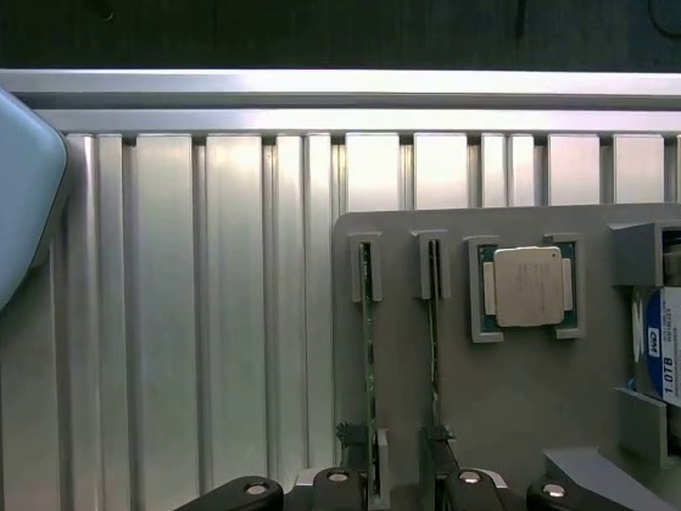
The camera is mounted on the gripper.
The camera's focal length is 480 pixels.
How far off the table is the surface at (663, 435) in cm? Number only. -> 4.6
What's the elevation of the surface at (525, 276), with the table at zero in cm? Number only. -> 2.2
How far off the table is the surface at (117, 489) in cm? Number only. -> 0.0
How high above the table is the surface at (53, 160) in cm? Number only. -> 3.2
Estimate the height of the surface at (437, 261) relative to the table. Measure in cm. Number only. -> 2.8
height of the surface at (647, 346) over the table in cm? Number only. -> 2.9
